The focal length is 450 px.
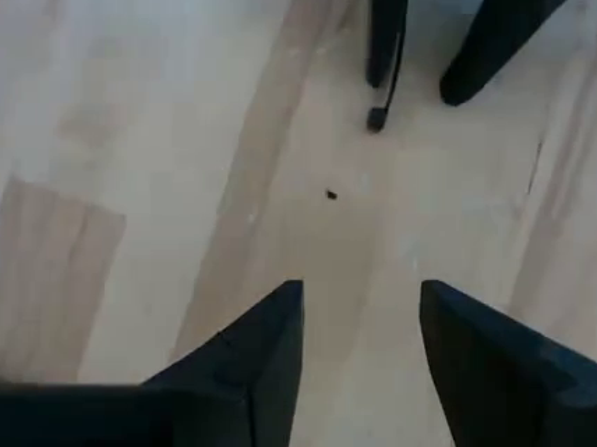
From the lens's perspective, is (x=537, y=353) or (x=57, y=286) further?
(x=57, y=286)

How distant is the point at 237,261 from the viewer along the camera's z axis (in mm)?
149

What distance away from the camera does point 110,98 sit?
0.15 meters

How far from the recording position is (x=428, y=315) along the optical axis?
98 millimetres

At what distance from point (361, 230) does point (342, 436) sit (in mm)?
69

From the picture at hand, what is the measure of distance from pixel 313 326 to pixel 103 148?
90mm

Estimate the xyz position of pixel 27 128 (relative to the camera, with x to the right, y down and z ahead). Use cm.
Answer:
(-8.8, -3.1, 14.7)

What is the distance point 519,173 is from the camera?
0.15 m

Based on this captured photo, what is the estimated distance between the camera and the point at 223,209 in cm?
14.9

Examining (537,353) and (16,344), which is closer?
(537,353)

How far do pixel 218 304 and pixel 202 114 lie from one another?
6.2cm

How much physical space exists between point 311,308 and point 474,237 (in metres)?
0.06

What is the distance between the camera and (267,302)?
0.300 feet

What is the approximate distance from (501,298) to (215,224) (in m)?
0.10

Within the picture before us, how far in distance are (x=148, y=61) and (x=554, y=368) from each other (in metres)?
0.14

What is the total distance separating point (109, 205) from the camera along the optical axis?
0.15 m

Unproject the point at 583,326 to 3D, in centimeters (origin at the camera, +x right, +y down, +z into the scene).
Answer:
(9.8, 3.6, 15.2)

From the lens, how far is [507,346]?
0.229ft

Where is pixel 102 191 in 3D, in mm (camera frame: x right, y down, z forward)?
(-64, -10, 148)

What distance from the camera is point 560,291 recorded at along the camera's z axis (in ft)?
0.50
